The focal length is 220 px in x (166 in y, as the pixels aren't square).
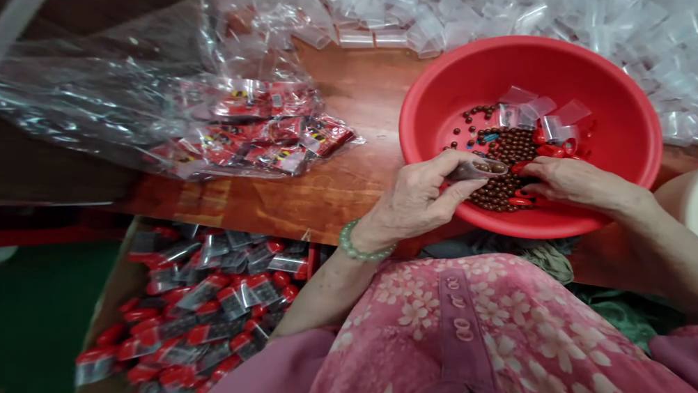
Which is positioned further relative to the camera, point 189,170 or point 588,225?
point 189,170

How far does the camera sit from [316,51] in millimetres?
386

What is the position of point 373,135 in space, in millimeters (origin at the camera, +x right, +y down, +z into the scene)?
(37, -129, 363)

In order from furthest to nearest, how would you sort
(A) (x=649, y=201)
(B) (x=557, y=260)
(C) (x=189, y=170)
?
(C) (x=189, y=170) → (B) (x=557, y=260) → (A) (x=649, y=201)

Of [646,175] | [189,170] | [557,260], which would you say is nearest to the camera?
[646,175]

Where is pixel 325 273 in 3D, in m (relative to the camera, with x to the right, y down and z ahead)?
(-0.017, 0.096, 0.247)

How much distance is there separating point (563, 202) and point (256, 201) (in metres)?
0.423

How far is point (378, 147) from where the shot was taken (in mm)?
361

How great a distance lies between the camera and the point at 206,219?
43.1 centimetres

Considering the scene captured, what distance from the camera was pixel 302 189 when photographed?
0.392 meters

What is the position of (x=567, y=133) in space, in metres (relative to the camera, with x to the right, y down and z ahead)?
(0.335, -0.131, 0.254)

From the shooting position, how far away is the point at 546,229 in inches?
7.40

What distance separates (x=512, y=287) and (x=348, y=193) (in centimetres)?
27.0

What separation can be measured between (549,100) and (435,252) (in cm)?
36.6

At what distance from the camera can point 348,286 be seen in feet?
0.812

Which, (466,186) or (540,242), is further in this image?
(540,242)

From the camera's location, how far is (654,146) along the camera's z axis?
6.17 inches

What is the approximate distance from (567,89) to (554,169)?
0.189 metres

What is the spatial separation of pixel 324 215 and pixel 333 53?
0.351m

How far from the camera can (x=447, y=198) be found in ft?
0.565

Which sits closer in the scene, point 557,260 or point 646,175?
point 646,175

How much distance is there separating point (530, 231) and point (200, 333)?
1.912 feet

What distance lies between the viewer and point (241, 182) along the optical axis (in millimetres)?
418
